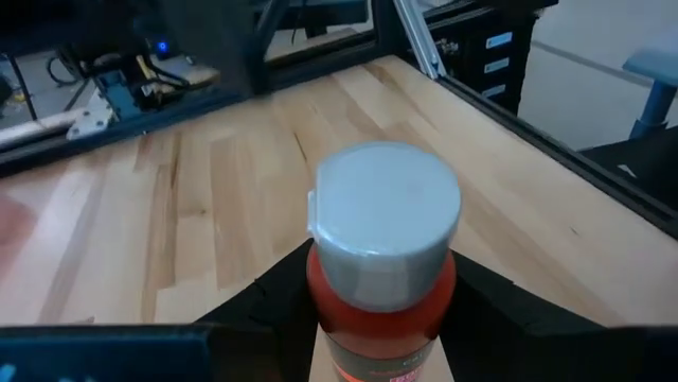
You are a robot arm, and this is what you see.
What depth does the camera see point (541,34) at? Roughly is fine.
94 inches

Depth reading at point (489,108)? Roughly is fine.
14 inches

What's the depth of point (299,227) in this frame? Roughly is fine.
11 inches

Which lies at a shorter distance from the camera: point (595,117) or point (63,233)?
Point (63,233)

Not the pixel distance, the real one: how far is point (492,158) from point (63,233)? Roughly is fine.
15 inches

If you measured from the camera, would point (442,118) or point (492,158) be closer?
Point (492,158)

